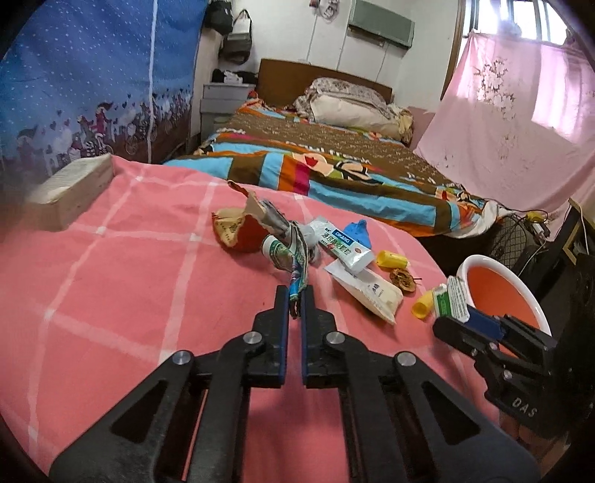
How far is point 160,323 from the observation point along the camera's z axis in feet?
0.378

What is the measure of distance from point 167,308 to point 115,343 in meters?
0.044

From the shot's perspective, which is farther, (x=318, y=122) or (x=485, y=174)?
(x=318, y=122)

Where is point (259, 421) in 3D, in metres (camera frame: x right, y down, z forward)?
(-0.016, 0.091, 0.085)

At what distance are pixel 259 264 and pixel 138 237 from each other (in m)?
0.109

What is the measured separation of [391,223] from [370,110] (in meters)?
1.536

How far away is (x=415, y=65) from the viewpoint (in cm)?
154.8

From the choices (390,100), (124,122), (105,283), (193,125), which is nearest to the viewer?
(105,283)

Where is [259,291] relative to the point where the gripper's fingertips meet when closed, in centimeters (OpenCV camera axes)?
(-2.3, 0.2, 2.1)

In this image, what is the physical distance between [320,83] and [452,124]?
1141 millimetres

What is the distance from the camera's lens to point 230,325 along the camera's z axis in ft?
0.413

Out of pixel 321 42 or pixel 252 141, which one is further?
pixel 321 42

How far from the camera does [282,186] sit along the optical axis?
504mm

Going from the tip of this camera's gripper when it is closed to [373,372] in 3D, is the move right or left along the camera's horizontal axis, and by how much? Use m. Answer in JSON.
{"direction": "right", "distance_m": 0.024}

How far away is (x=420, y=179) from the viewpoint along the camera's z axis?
0.938 meters

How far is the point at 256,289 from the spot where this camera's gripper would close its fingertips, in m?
0.033

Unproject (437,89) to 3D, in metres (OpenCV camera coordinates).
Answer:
(1.191, -1.215, 1.304)

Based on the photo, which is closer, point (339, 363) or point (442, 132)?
point (339, 363)

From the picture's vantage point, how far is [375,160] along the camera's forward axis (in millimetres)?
1006

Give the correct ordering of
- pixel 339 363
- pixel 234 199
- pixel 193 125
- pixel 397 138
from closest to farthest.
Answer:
1. pixel 339 363
2. pixel 234 199
3. pixel 193 125
4. pixel 397 138

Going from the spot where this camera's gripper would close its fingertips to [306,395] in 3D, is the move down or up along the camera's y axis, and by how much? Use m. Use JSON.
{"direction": "down", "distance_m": 0.049}

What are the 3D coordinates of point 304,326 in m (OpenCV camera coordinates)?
(0.005, 0.035, 0.085)

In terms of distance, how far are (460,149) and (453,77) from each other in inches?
24.98

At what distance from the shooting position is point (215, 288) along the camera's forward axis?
0.145 metres

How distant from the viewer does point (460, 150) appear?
1.106m

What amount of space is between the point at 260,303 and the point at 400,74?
2748 mm

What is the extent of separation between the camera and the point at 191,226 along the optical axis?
0.188 meters
